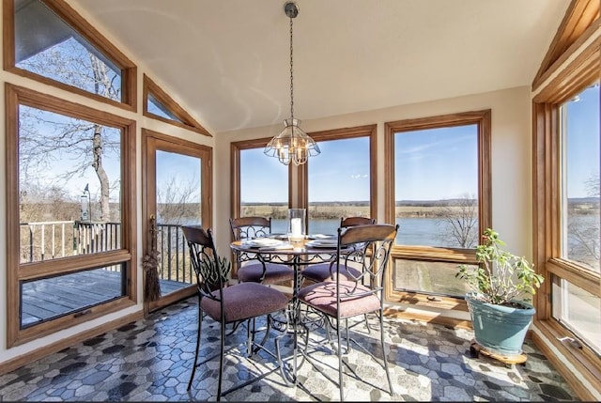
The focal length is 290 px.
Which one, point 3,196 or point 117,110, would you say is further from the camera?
point 117,110

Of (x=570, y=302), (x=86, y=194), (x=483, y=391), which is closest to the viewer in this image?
(x=483, y=391)

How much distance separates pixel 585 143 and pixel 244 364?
9.59 feet

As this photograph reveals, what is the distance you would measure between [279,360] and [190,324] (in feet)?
4.25

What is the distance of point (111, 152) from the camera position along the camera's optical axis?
2.93 m

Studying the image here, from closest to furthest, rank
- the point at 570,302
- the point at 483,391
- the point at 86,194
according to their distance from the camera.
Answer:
the point at 483,391 < the point at 570,302 < the point at 86,194

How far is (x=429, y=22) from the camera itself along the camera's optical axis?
2254mm

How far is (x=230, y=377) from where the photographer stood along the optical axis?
6.62 ft

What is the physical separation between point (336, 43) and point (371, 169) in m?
1.36

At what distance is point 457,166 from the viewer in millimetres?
2965

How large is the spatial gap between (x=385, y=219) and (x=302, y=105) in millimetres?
1632

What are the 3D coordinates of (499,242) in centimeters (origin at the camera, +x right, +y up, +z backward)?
(164, -34, -237)

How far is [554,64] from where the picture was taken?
2197 mm

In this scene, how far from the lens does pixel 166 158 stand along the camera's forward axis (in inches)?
137

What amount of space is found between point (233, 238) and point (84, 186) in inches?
59.4

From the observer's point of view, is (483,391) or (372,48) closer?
(483,391)

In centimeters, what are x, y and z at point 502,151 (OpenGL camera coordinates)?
(189, 47, -269)

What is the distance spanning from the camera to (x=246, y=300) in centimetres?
192

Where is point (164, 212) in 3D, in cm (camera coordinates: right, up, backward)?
(-164, -14, -348)

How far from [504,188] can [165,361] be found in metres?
3.27

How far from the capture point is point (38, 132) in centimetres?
238

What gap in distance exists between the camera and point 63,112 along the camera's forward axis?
250 cm

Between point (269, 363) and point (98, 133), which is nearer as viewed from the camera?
point (269, 363)
